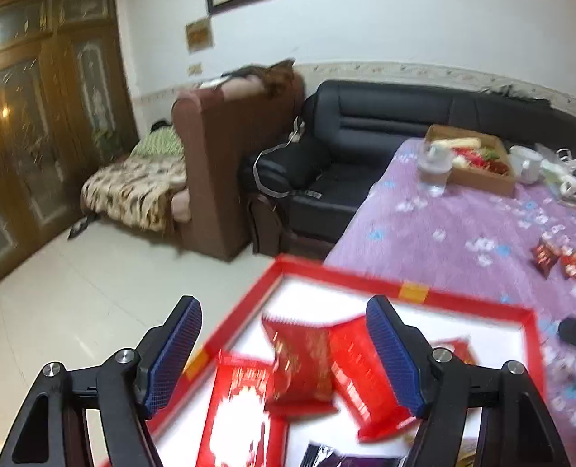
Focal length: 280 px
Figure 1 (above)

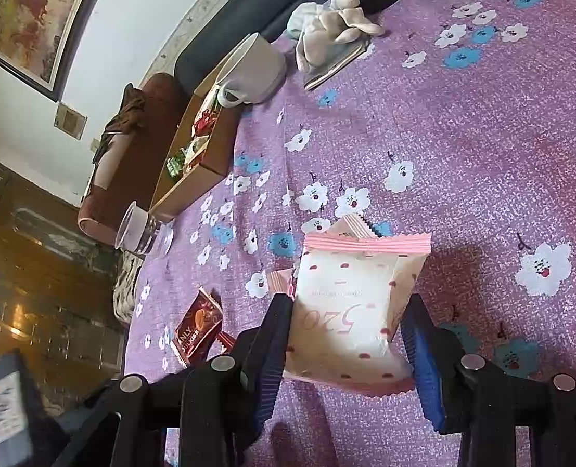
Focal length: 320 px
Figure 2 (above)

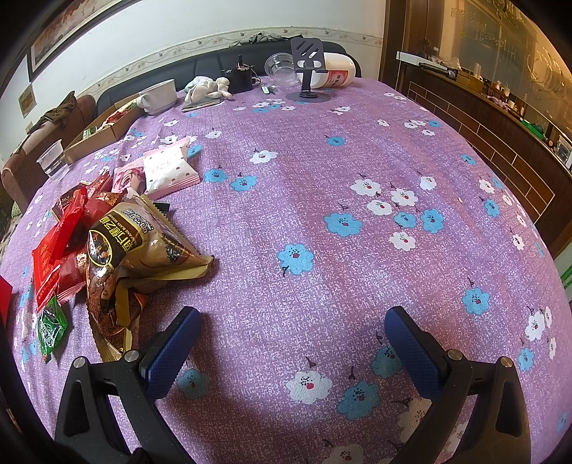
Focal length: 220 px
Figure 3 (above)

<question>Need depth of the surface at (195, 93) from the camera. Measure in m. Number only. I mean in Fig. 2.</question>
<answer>0.62</answer>
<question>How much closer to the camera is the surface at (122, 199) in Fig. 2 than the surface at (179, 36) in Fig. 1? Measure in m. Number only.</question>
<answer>0.63</answer>
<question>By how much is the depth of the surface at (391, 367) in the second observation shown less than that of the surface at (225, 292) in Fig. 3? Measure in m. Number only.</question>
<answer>0.03</answer>
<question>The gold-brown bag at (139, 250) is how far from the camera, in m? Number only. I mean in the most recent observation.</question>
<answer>0.09</answer>
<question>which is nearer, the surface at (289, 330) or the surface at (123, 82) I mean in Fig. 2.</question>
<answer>surface at (289, 330)</answer>
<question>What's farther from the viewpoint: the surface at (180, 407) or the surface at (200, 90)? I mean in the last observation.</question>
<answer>surface at (200, 90)</answer>
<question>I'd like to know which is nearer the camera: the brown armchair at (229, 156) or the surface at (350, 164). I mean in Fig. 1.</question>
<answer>brown armchair at (229, 156)</answer>
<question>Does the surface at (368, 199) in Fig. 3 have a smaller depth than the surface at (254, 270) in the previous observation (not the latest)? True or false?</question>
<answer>True</answer>
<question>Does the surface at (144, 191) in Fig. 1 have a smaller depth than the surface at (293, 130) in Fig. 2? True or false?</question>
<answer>False</answer>
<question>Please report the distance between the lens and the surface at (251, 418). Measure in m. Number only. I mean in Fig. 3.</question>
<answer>0.08</answer>
